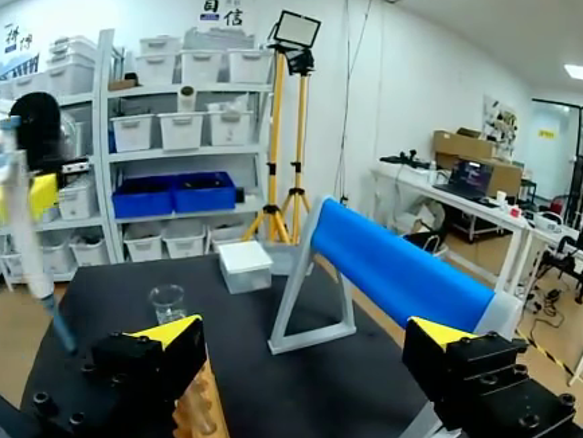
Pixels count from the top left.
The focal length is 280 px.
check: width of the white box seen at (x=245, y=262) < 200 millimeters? Yes.
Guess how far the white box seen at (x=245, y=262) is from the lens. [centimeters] It's about 61.5 centimeters away.
